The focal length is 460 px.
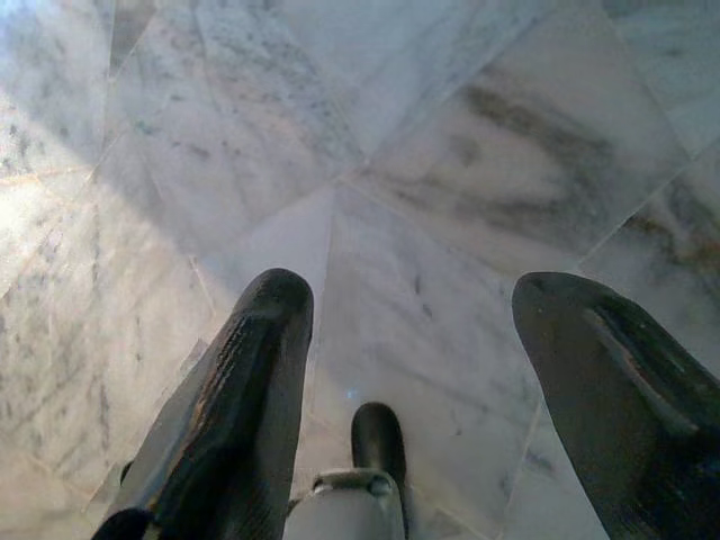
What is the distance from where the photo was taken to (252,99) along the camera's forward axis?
732 mm

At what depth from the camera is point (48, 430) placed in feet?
2.260

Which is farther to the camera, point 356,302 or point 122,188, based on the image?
point 122,188

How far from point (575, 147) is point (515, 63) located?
0.528ft

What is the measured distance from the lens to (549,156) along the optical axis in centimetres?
68.4

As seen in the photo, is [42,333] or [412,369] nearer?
[412,369]

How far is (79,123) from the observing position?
2.486 ft

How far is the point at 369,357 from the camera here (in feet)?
2.164

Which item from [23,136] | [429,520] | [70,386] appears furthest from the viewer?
[23,136]

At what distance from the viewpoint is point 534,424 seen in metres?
0.633

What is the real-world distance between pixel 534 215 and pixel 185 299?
542 millimetres

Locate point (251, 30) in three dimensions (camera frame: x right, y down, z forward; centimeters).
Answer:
(-18.3, -39.4, 75.1)

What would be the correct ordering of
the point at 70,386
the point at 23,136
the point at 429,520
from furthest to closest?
the point at 23,136
the point at 70,386
the point at 429,520

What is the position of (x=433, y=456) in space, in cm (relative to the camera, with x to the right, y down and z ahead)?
(10.0, 26.2, 63.7)

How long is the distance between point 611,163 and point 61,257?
2.842ft

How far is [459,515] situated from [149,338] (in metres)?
0.518

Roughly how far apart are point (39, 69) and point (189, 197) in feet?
1.217

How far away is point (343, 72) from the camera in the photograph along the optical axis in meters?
0.723

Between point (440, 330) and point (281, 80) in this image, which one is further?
point (281, 80)

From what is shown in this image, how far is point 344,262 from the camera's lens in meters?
0.680

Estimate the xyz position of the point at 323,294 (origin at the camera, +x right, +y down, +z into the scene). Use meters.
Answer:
(-0.057, 0.038, 0.676)

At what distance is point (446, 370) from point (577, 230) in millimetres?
284

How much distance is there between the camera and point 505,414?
0.637 m
